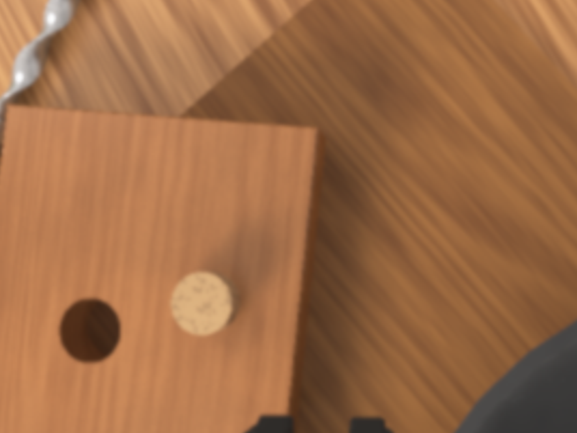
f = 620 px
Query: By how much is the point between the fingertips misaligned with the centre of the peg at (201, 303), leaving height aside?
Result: 40 mm.
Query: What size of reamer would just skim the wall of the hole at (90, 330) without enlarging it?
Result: 16 mm.
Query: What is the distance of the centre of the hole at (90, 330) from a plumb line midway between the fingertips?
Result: 65 mm.
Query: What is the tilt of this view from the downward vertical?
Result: 13°.
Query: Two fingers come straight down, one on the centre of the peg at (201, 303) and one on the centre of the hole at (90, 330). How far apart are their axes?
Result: 32 mm.
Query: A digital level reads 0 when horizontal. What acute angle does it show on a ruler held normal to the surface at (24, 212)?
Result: 90°.
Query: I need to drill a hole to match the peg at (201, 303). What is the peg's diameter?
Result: 15 mm.
